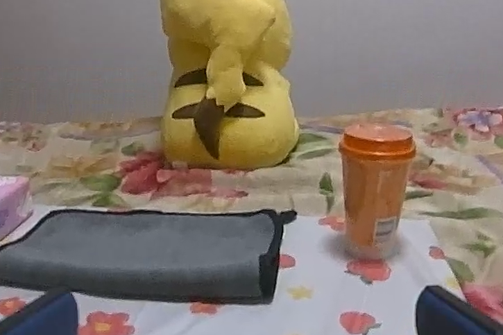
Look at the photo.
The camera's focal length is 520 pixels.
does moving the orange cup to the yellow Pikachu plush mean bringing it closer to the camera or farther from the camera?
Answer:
farther
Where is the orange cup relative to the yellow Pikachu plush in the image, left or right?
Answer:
right
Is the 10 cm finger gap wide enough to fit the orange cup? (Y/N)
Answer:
Y
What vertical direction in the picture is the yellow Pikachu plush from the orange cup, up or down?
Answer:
up
